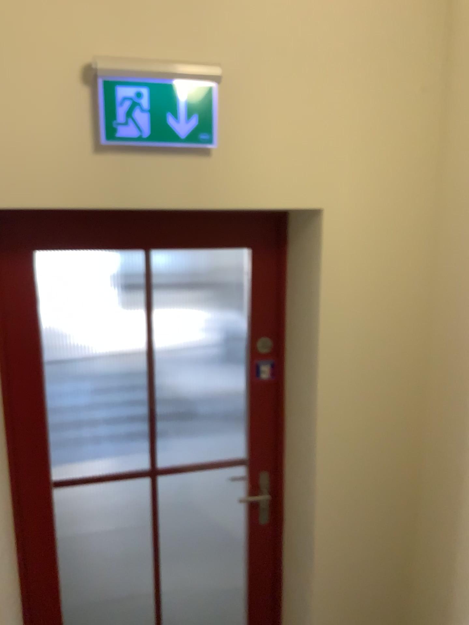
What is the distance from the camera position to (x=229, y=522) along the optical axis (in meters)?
3.59

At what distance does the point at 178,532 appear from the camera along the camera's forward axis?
347 cm

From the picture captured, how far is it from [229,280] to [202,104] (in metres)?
1.99

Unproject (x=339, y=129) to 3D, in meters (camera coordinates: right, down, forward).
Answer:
(0.31, -0.55, 1.61)

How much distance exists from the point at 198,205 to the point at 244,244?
438 mm

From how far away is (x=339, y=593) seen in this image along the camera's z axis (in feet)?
6.33

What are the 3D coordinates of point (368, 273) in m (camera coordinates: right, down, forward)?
(0.43, -0.12, 1.72)

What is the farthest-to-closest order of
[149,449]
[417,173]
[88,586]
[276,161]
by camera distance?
[88,586]
[149,449]
[417,173]
[276,161]

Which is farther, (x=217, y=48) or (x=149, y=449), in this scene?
(x=149, y=449)

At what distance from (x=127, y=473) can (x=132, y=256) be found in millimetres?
856

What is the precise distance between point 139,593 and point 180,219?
2210 mm

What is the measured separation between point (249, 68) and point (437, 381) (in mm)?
1078

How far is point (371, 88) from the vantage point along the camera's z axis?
160cm

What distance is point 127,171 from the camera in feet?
4.85

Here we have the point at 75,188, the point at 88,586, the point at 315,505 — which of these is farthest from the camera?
the point at 88,586

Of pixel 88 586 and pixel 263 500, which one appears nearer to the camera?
pixel 263 500

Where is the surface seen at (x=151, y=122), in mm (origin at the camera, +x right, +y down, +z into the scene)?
(-227, -509, 1430)

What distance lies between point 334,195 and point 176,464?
1258 millimetres

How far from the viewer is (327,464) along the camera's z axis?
1.81 meters

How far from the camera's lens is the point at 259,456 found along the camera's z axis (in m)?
2.11

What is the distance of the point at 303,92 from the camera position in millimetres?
1558

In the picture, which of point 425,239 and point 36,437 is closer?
point 425,239

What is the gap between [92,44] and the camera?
1395 mm
